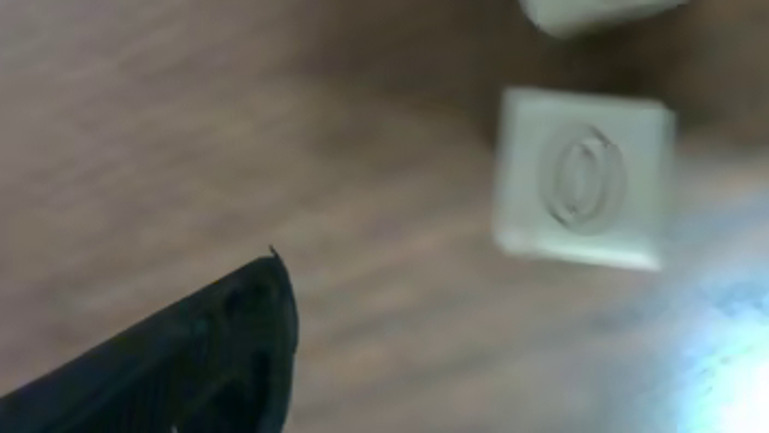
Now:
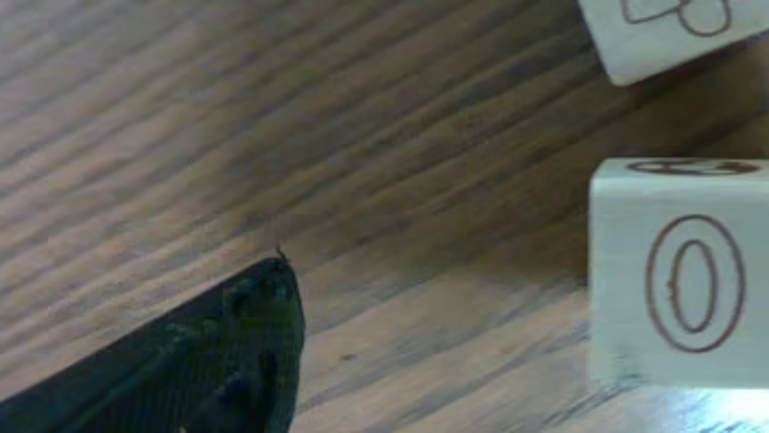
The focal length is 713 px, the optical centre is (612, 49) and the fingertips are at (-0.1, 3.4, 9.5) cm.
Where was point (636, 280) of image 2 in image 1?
[534, 171]
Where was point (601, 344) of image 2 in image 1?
[505, 215]
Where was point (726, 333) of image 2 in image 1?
[600, 216]
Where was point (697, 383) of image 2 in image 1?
[576, 252]
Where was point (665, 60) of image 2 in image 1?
[579, 15]
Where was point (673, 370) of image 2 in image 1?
[556, 238]
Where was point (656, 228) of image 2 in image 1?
[555, 135]
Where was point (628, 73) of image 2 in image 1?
[551, 24]
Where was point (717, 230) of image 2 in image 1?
[600, 140]
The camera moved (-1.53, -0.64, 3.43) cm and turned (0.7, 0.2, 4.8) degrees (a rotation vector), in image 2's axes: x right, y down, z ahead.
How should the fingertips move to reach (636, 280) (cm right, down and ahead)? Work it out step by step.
Same point in image 1: (534, 171)
Lens distortion: small
With the camera's turn undone = (534, 171) rotated by (-0.7, -0.2, -4.8) degrees = (542, 186)
Shift in x = 542 - 636 = -94 px
Pixels from centre = 542 - 612 = -70 px
Depth = (focal length × move right - pixels from centre × move ahead) / shift = (713 × (-1.53) - (-70) × 3.43) / (-94) = (-1090.89 - (-240.1)) / (-94) = -850.79 / (-94) = 9.1 cm
Right of the camera = (x - centre x) × depth / focal length = (636 - 612) × 9.1 / 713 = 0.3 cm
Down from the camera = (y - centre y) × depth / focal length = (280 - 49) × 9.1 / 713 = 2.9 cm
From the fingertips = (right, down, depth) - fingertips = (0.3, 2.9, 9.1) - (-0.1, 3.4, 9.5) = (0.4, -0.5, -0.4) cm
Would closing now pinch that exact spot? yes
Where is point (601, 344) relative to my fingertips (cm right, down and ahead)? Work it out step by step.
Same point in image 1: (505, 215)
Lens distortion: small
With the camera's turn undone = (505, 215) rotated by (-0.7, -0.2, -4.8) degrees = (517, 233)
Shift in y = 233 - 344 = -111 px
Pixels from centre = 233 - 49 = 184 px
Depth = (focal length × move down - pixels from centre × move ahead) / shift = (713 × (-0.64) - 184 × 3.43) / (-111) = (-456.32 - 631.12) / (-111) = -1087.44 / (-111) = 9.8 cm
Right of the camera = (x - centre x) × depth / focal length = (601 - 612) × 9.8 / 713 = -0.2 cm
Down from the camera = (y - centre y) × depth / focal length = (344 - 49) × 9.8 / 713 = 4.1 cm
From the fingertips = (right, down, depth) - fingertips = (-0.2, 4.1, 9.8) - (-0.1, 3.4, 9.5) = (-0.1, 0.7, 0.3) cm
Would closing now pinch that exact spot? yes
